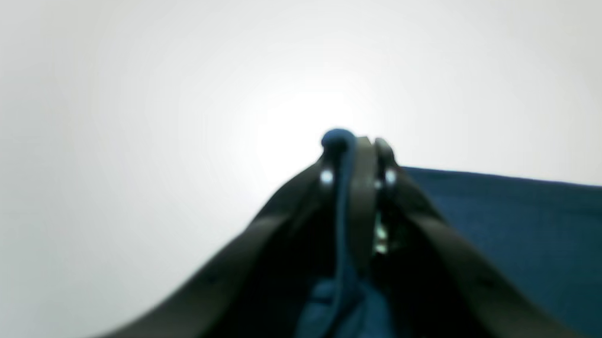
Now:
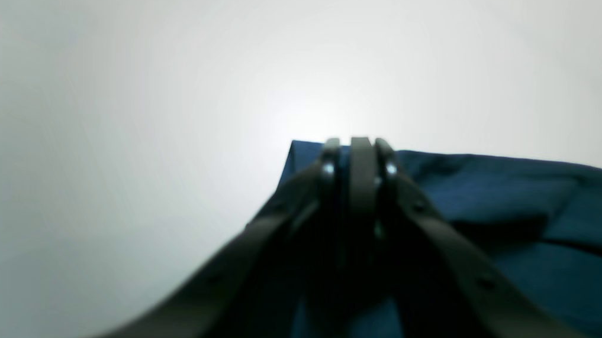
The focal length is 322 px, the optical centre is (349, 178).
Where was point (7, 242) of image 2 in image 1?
out of view
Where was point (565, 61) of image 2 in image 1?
out of view
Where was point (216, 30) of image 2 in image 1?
[35, 253]
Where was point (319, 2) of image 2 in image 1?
[246, 130]
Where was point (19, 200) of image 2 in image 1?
out of view
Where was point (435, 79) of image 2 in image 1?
hidden
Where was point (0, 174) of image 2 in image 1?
out of view
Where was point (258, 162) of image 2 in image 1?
out of view
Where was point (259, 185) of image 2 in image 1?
out of view
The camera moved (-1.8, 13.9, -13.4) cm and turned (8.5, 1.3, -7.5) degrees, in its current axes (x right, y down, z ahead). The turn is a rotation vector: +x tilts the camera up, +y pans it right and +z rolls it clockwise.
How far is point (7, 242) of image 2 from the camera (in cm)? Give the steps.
Same point in image 1: out of view, so can't triangulate
Depth ≈ 16.7 cm
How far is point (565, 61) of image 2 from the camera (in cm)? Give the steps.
Same point in image 1: out of view, so can't triangulate
Depth ≈ 26.3 cm
